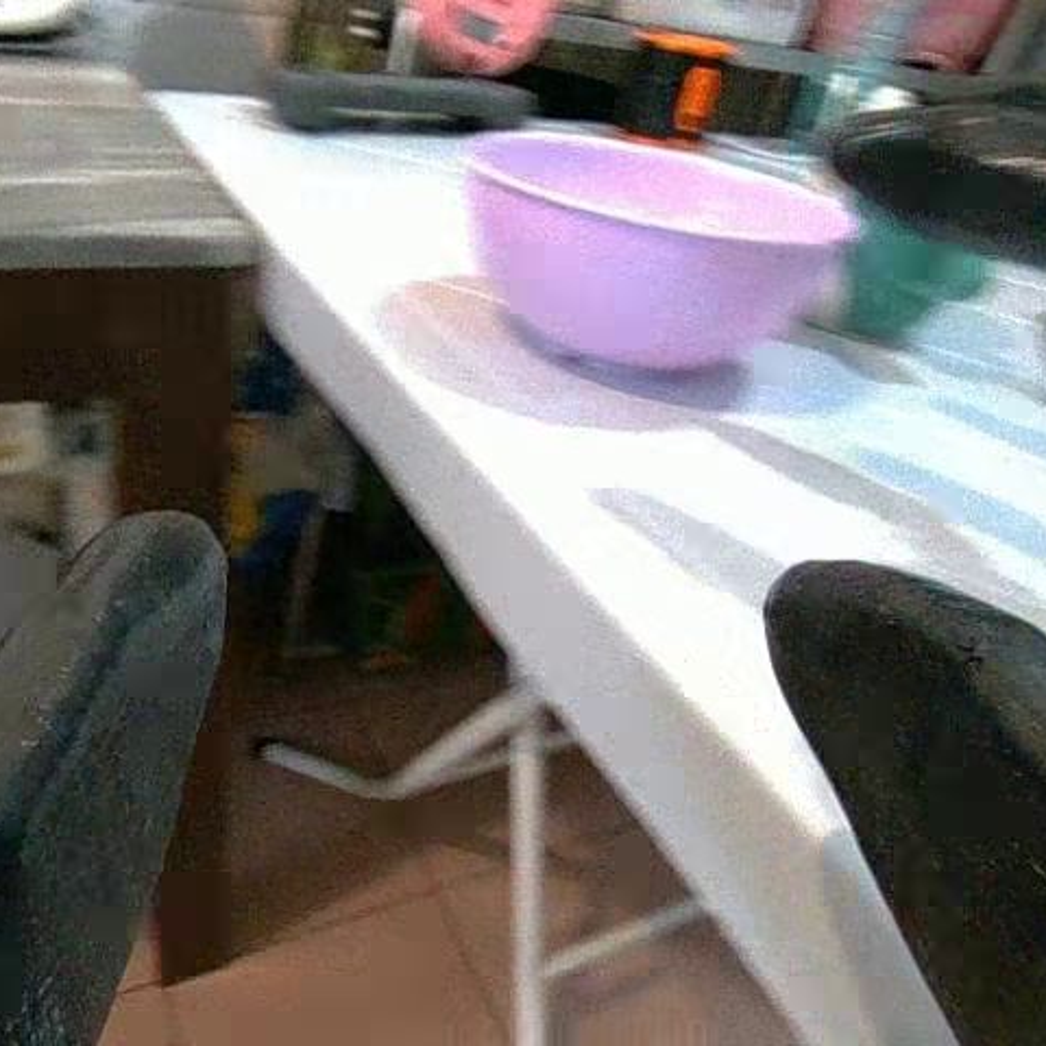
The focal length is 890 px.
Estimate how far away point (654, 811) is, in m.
0.209
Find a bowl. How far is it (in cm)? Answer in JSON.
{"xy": [646, 238], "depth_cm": 26.8}
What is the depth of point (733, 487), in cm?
27.3
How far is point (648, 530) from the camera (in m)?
0.245
